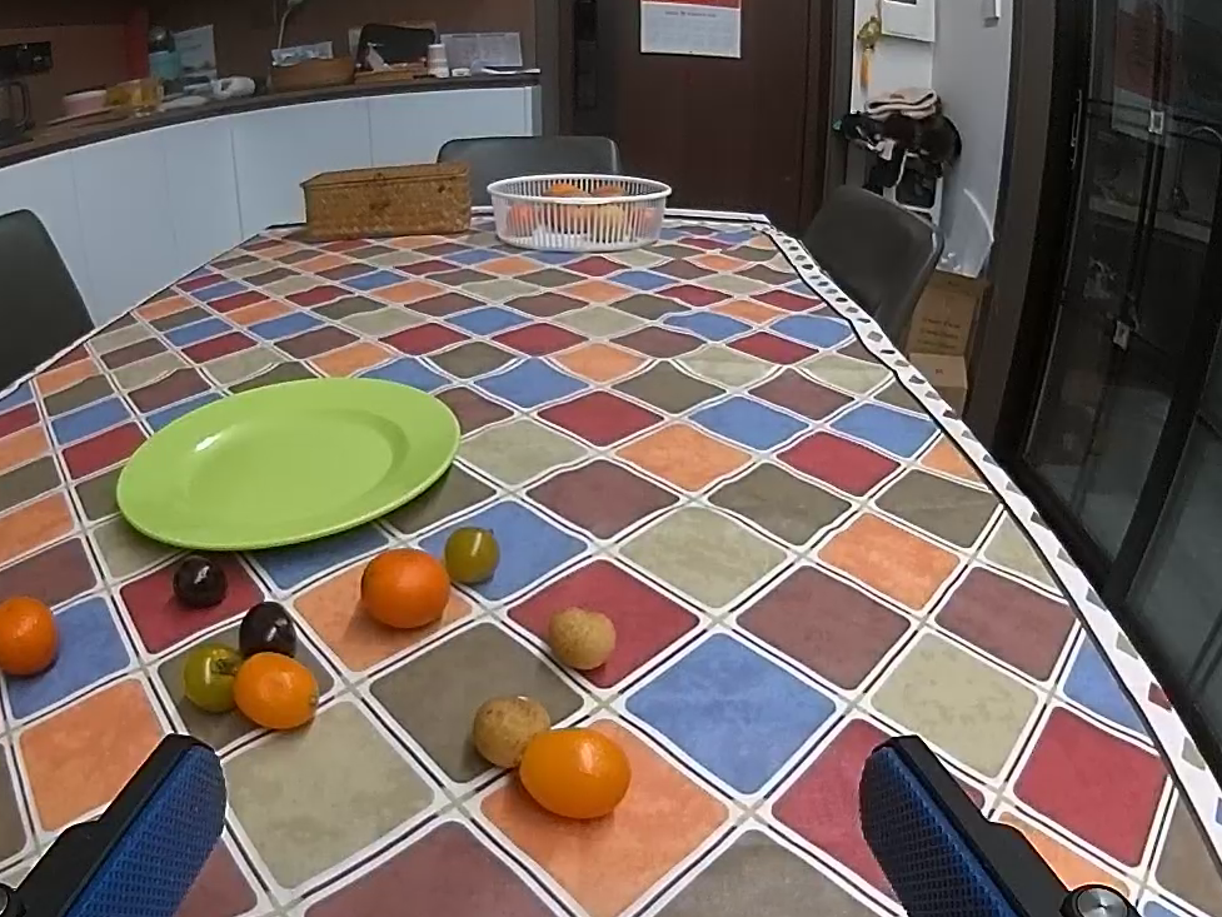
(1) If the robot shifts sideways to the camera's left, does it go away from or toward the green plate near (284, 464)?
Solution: Toward.
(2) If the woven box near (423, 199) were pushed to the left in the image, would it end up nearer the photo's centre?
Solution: No.
